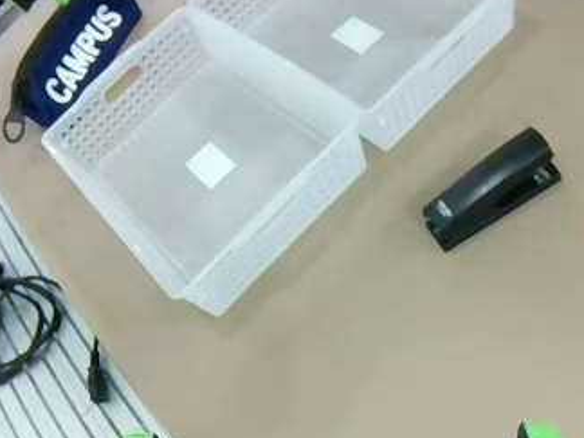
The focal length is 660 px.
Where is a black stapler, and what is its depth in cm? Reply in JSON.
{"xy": [516, 172], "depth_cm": 49.2}
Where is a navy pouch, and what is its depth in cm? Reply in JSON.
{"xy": [83, 36], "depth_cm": 75.9}
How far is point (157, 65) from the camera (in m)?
0.684
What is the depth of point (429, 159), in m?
0.575
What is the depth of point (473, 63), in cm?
60.0
